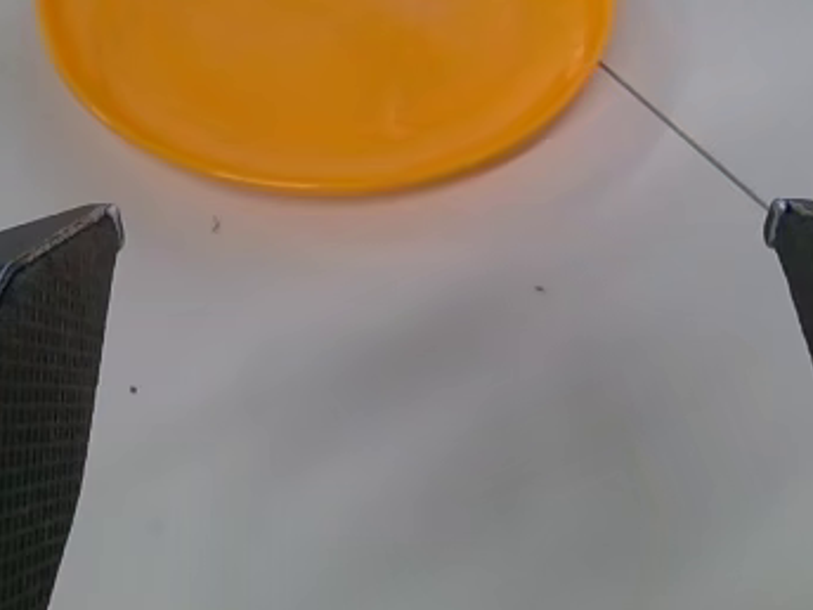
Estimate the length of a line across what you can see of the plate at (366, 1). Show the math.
Actual size ≈ 20.3 cm
Opposite edges: (38, 1), (613, 1)
Size in pixels = 613 - 38 = 575 px
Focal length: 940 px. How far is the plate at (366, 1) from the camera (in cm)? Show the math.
Distance = focal length · actual size / size in pixels = 940 · 20.3 / 575 = 33.2 cm
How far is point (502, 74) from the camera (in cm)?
31.8
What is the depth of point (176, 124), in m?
0.302
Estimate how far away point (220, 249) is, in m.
0.277
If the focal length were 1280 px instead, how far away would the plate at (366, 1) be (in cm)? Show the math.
Distance = focal length · actual size / size in pixels = 1280 · 20.3 / 575 = 45.2 cm
